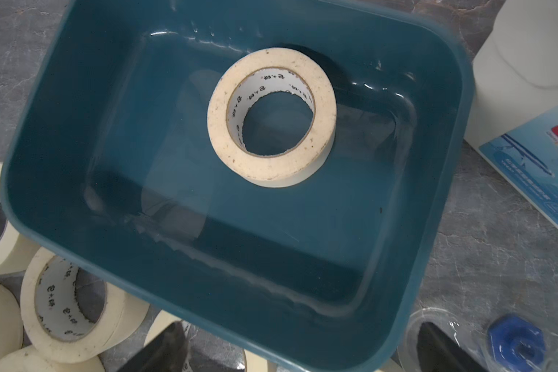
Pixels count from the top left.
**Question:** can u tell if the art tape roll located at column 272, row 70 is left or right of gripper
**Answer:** left

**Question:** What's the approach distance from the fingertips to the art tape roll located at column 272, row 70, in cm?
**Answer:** 18.6 centimetres

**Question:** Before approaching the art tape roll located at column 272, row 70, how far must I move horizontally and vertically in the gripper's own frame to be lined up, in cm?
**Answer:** left by 2.6 centimetres, up by 8.4 centimetres

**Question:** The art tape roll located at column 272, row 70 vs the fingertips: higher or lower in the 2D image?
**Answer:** higher

